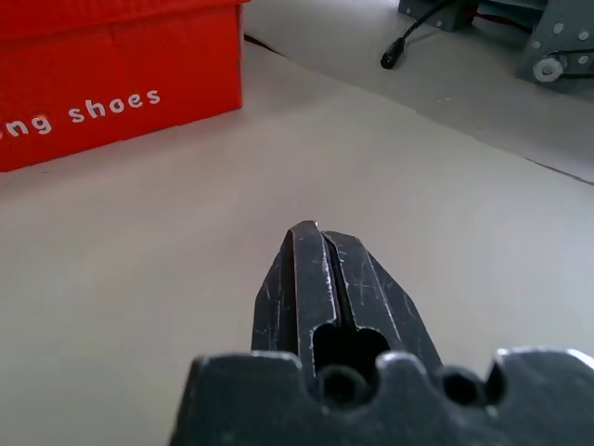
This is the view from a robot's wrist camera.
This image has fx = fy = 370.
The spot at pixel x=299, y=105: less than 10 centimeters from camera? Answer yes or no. no
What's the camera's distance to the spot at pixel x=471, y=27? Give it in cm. Around 33.0 centimeters.
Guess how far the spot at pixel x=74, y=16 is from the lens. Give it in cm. 15.8 centimeters from the camera.
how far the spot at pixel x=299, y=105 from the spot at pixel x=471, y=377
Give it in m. Roughly 0.201 meters in a straight line.
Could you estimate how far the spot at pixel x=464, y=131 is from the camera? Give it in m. Depth: 0.214 meters.
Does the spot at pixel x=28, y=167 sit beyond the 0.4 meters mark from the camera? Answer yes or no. no
